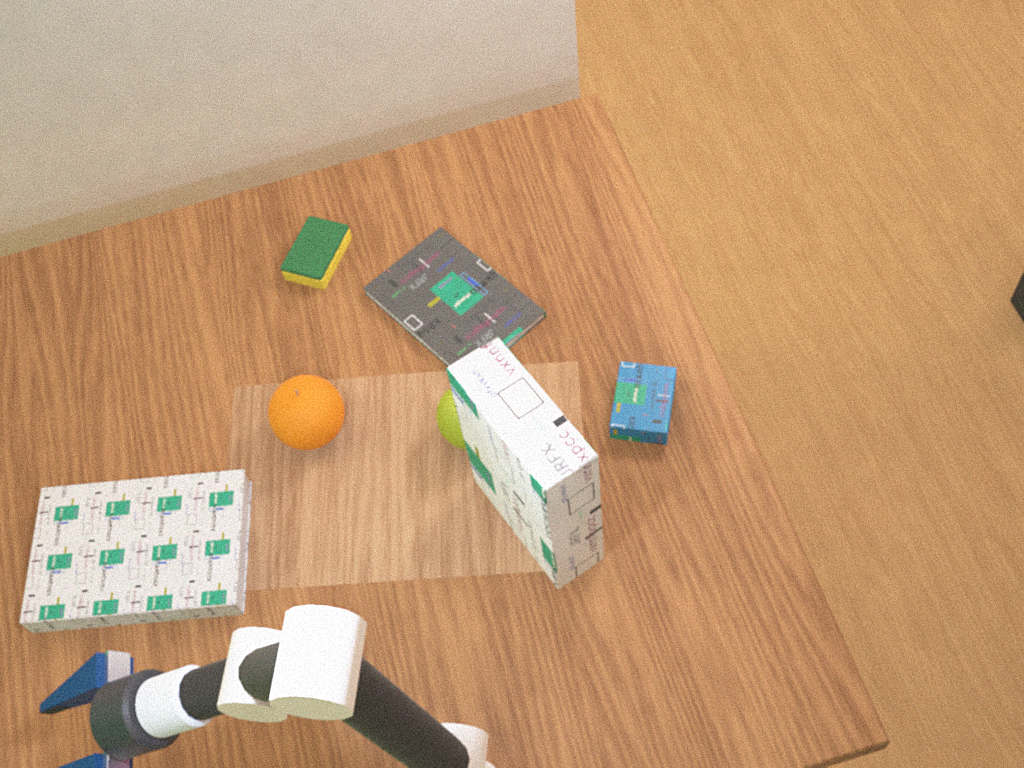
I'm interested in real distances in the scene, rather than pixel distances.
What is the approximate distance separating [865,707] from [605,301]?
54.1 centimetres

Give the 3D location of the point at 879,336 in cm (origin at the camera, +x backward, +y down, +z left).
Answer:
(-234.6, -9.3, -71.7)

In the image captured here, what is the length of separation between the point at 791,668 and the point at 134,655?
0.670 metres

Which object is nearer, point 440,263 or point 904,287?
point 440,263

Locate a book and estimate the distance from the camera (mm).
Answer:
(139,552), 1276 mm

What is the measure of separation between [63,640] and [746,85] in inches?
78.70

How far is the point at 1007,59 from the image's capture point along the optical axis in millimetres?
2687

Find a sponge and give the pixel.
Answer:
(316,252)

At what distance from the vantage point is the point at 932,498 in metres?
2.163

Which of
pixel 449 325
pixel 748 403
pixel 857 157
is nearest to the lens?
pixel 449 325

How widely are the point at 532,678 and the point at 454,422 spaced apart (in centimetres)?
28.0

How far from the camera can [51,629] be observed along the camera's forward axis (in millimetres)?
1267

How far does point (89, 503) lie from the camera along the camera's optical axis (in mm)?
1312

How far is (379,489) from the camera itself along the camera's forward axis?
1.324 metres

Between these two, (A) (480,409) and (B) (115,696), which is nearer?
(B) (115,696)

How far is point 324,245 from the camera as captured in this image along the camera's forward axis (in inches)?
58.06

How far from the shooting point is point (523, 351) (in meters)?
1.401

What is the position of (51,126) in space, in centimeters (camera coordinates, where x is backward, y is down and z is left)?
(-155.8, -33.3, 59.6)

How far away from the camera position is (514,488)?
3.782 ft
